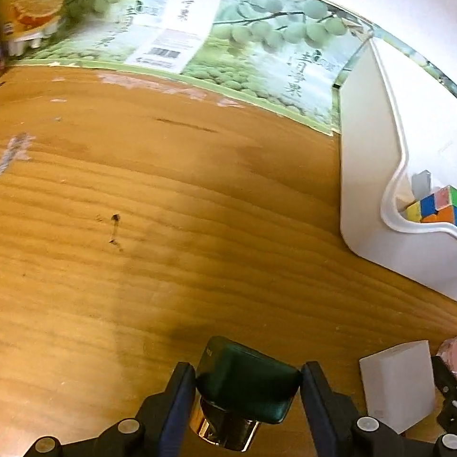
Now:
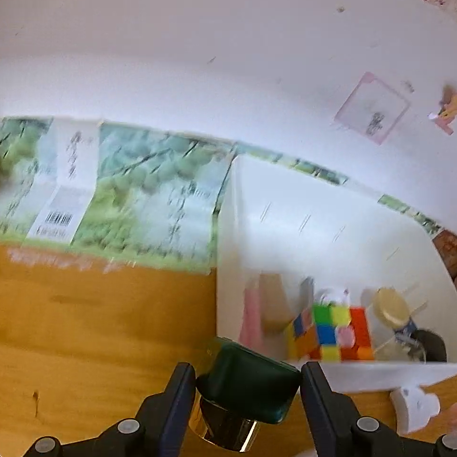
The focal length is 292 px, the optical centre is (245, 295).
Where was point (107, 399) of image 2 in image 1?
[211, 232]
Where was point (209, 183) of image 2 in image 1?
[335, 56]
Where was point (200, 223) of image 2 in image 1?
[320, 91]
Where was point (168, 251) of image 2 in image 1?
[289, 103]
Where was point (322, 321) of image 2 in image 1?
out of view
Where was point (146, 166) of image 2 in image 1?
[273, 23]
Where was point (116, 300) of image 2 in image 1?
[232, 132]
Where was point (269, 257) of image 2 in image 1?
hidden
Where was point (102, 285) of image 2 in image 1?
[216, 116]
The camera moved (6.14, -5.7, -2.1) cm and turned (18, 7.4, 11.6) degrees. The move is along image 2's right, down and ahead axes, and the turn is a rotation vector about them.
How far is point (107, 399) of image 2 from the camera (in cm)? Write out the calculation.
Same point in image 1: (211, 232)
Lens distortion: too large to triangulate
Depth by eye: about 19.9 cm
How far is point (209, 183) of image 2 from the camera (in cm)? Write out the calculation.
Same point in image 1: (335, 56)
Lens distortion: too large to triangulate
Depth by eye: about 33.2 cm
